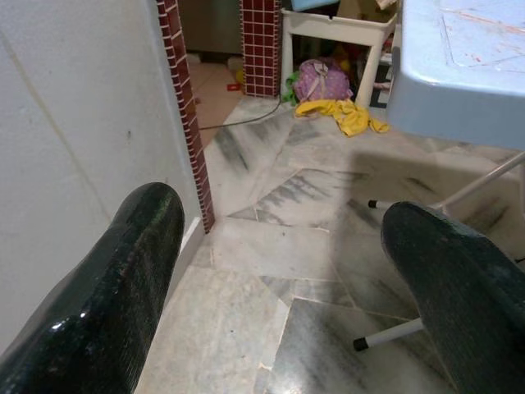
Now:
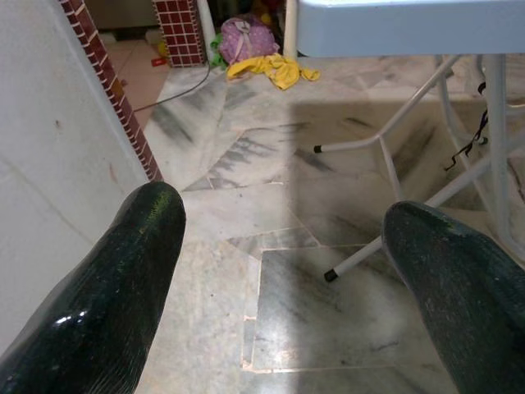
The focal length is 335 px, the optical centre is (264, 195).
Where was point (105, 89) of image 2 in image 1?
[180, 108]
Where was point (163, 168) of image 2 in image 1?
[214, 190]
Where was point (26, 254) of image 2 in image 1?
[69, 251]
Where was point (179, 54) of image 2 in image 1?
[254, 84]
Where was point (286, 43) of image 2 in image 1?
[360, 91]
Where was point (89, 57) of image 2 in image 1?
[173, 78]
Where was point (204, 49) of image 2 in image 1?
[279, 83]
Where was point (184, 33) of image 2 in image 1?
[263, 65]
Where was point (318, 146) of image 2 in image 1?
[374, 201]
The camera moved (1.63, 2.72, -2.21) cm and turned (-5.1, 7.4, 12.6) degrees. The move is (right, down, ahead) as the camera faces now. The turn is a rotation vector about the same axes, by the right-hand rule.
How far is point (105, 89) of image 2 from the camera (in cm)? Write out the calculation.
Same point in image 1: (180, 108)
Lens distortion: small
Corrected for the turn = (180, 108) rotated by (5.1, -7.4, -12.6) degrees = (108, 98)
Parallax in y = 98 - 89 = 9 px, too small to triangulate
Depth ≈ 72.8 cm
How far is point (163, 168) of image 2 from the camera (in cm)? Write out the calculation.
Same point in image 1: (214, 190)
Lens distortion: small
Corrected for the turn = (214, 190) rotated by (5.1, -7.4, -12.6) degrees = (165, 176)
Parallax in y = 176 - 168 = 8 px, too small to triangulate
Depth ≈ 116.8 cm
